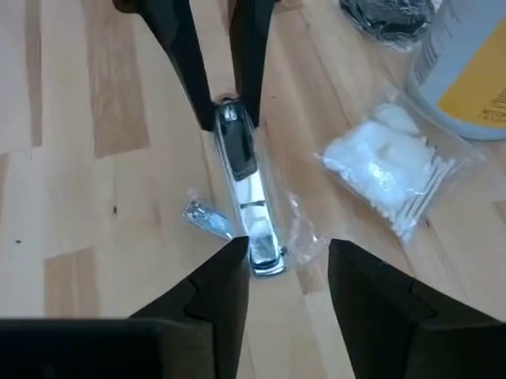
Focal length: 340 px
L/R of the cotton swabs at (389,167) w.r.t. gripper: right
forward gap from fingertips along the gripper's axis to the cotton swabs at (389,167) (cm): 14
